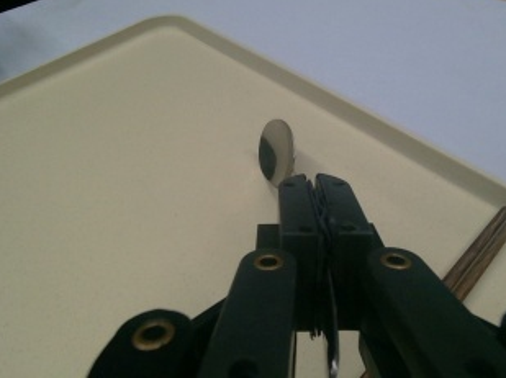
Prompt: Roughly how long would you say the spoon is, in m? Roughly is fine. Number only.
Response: 0.04

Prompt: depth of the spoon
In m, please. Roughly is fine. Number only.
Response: 0.19

